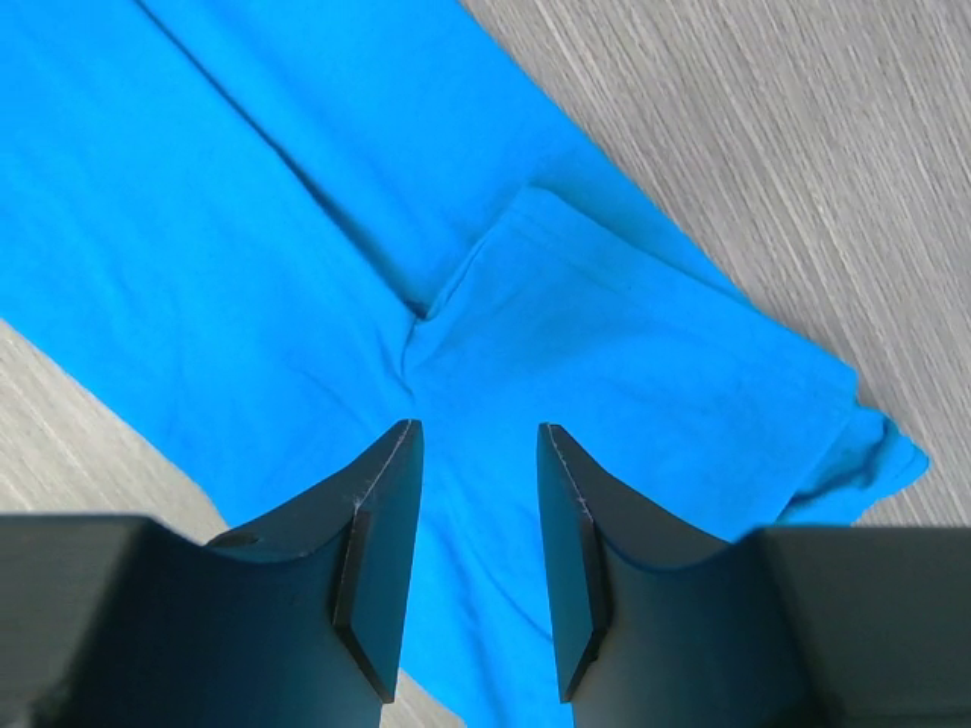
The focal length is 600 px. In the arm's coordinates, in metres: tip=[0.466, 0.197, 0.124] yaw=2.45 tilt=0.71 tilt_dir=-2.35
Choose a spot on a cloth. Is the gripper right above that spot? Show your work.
Cloth: at (301, 226)
Where the gripper would land: (463, 367)
Error right in the picture ≈ -0.064 m
Error up in the picture ≈ 0.057 m
Picture right, in the arm's axes = (cos(yaw), sin(yaw)) = (cos(2.45), sin(2.45)) = (-0.770, 0.638)
Picture up, in the arm's axes = (-sin(yaw), cos(yaw)) = (-0.638, -0.770)
Move = error right · picture right + error up · picture up = -0.064 · (-0.770, 0.638) + 0.057 · (-0.638, -0.770) = (0.013, -0.085) m
Goal = tip + move = (0.466, 0.197) + (0.013, -0.085) = (0.479, 0.112) m
Distance to move = √(0.013² + (-0.085)²) = 0.086 m
Lined up (within 0.02 m)? 0.086 ≥ 0.02, so no
